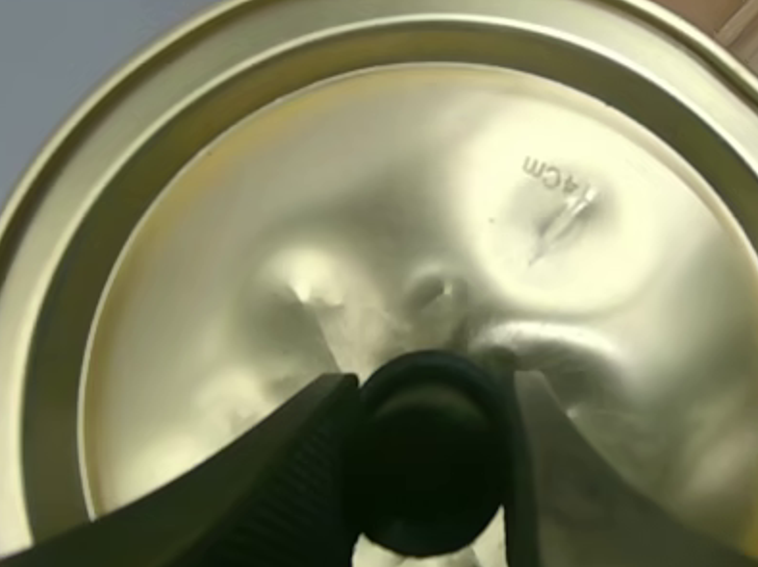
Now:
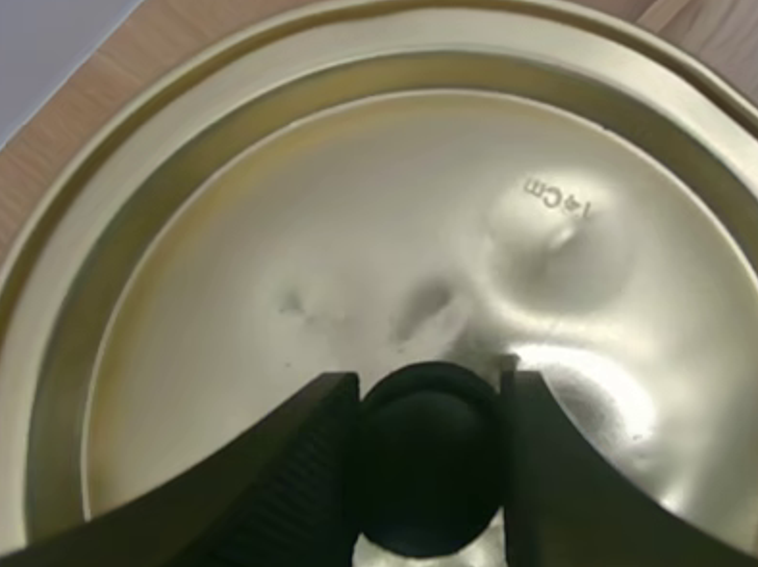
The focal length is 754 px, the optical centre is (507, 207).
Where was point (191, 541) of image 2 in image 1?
on the gripper
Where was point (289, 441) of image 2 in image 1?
on the gripper
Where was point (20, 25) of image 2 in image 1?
hidden
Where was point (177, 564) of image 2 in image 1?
on the gripper
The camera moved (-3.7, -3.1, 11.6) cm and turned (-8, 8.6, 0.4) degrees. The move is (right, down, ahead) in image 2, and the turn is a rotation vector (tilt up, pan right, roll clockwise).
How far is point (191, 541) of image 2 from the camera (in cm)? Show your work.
In image 1: it moves with the camera, so can't triangulate
Depth by eye ≈ 6.8 cm
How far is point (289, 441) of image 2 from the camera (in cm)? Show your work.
In image 1: it moves with the camera, so can't triangulate
Depth by eye ≈ 9.4 cm
